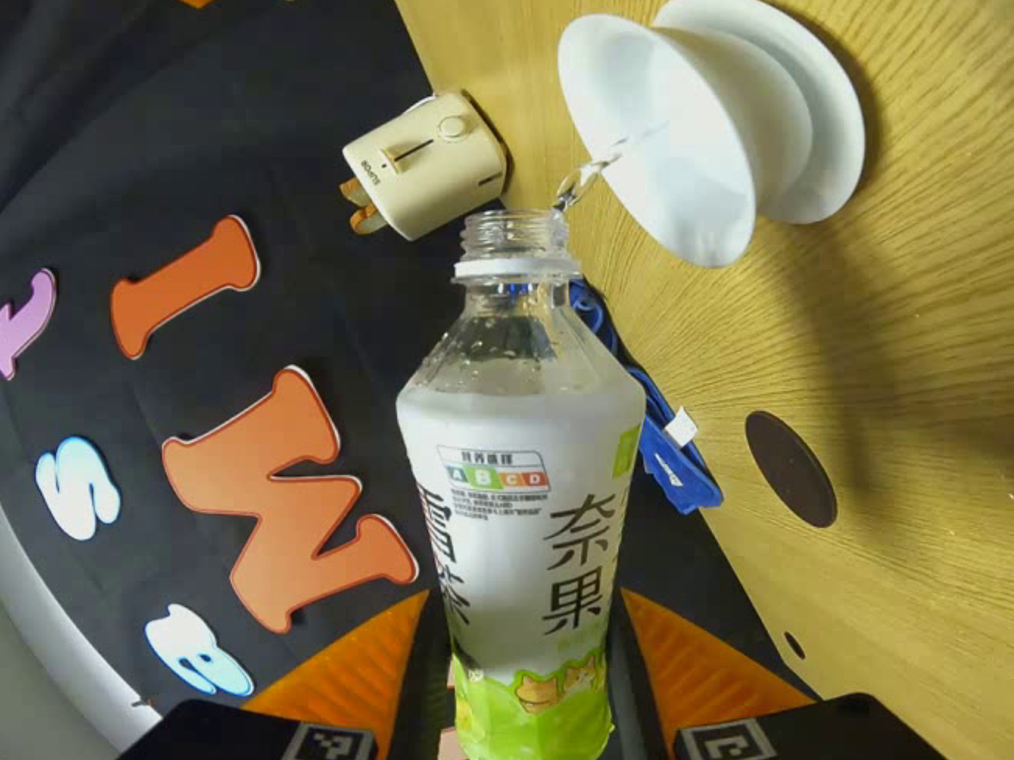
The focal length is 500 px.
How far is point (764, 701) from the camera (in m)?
0.08
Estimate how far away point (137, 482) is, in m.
0.64
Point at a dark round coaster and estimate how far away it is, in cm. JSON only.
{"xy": [779, 449], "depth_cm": 28.5}
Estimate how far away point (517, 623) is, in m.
0.10
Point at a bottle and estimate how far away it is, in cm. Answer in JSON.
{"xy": [516, 402], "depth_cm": 8.9}
